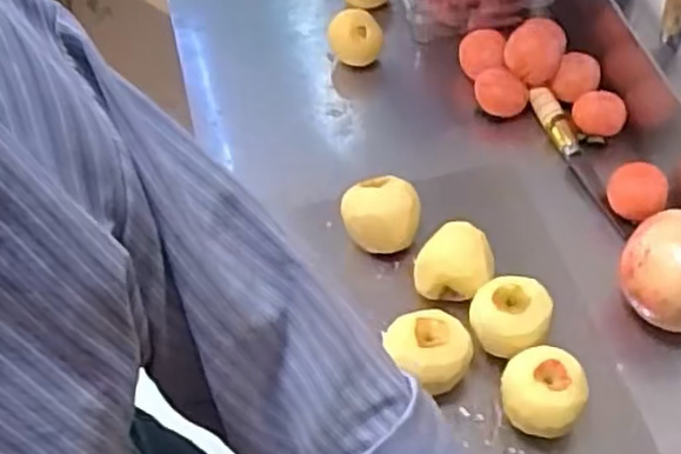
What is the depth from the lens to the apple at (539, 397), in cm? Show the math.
Edges: (544, 344), (544, 438)
Physical size across the line of sight ≈ 7.2 cm
Size in pixels = 438 - 344 = 94 px
Focal length ≈ 800 px
Depth = focal length × physical size / size in pixels = 800 × 7.2 / 94 = 61.3 cm
